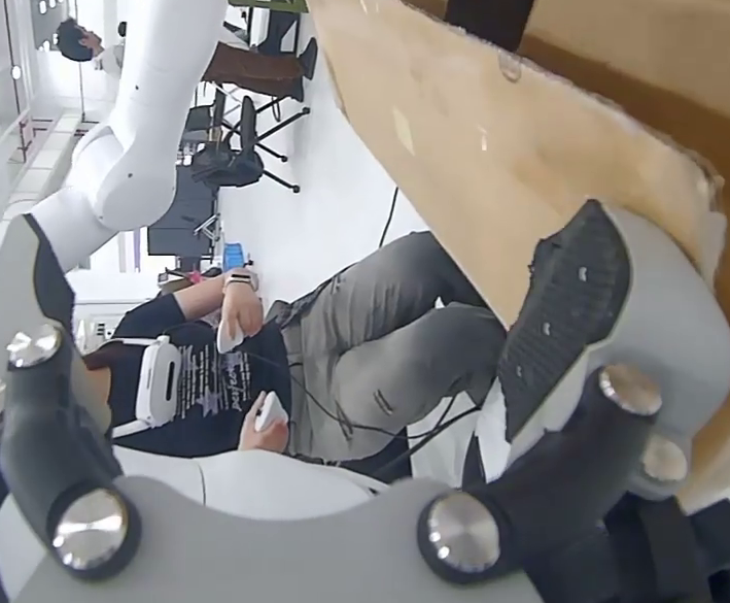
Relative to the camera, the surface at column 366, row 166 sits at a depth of 2.221 m.
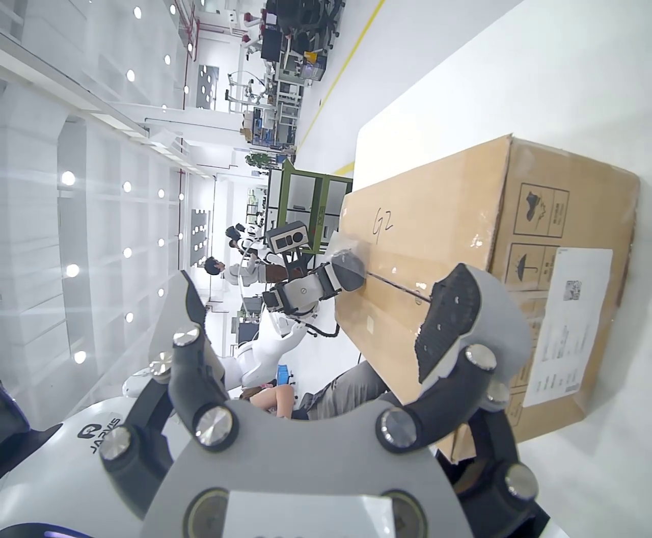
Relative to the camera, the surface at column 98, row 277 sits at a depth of 4.411 m.
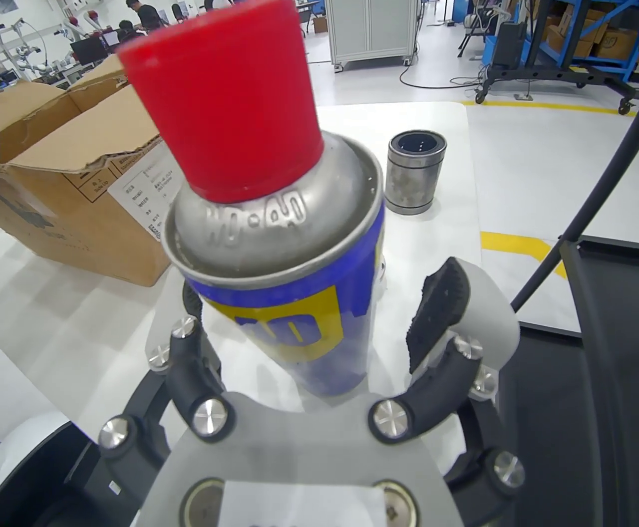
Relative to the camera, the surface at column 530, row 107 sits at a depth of 1.575 m.
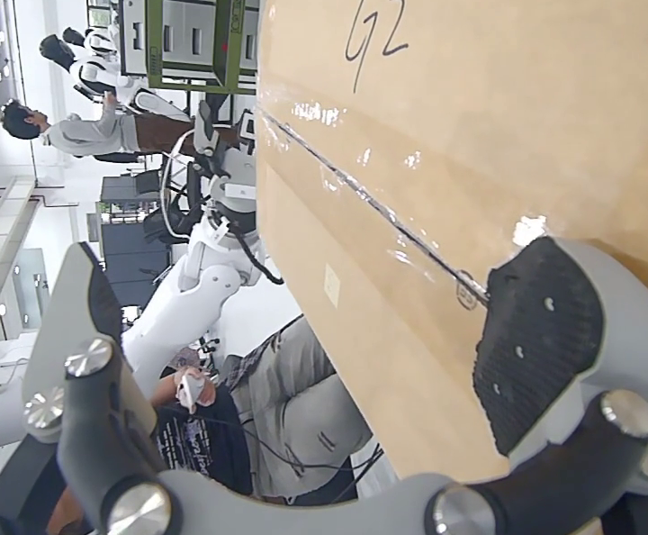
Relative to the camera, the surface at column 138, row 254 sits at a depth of 5.295 m.
